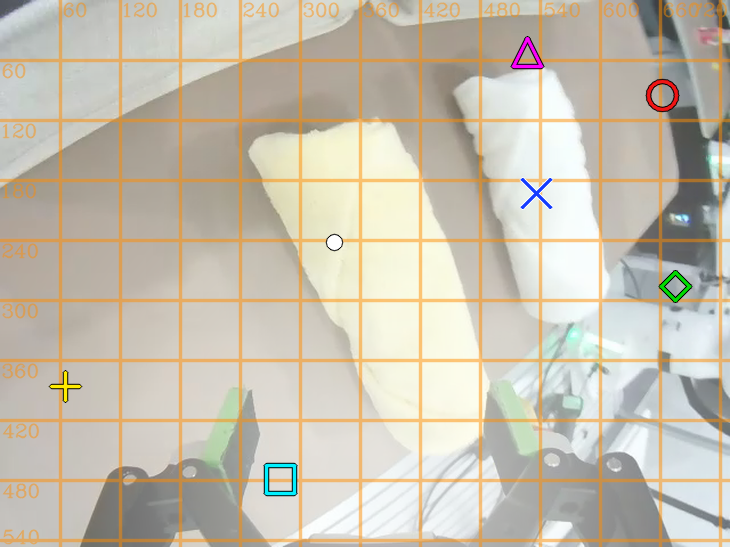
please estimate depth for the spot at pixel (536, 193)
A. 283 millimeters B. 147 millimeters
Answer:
A. 283 millimeters
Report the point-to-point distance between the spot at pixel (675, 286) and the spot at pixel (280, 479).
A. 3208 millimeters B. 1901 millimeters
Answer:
A. 3208 millimeters
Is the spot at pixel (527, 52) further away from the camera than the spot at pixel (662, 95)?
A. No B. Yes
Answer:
A. No
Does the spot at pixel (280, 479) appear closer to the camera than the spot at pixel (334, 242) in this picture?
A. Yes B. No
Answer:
B. No
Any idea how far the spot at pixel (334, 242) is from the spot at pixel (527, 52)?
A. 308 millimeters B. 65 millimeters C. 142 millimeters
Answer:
A. 308 millimeters
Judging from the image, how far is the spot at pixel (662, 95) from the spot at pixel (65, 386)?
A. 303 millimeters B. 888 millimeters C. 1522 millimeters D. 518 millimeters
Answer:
B. 888 millimeters
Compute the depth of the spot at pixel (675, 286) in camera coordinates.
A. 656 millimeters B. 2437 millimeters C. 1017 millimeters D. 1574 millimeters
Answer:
B. 2437 millimeters
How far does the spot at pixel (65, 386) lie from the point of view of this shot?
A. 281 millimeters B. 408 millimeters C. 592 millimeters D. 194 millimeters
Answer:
D. 194 millimeters
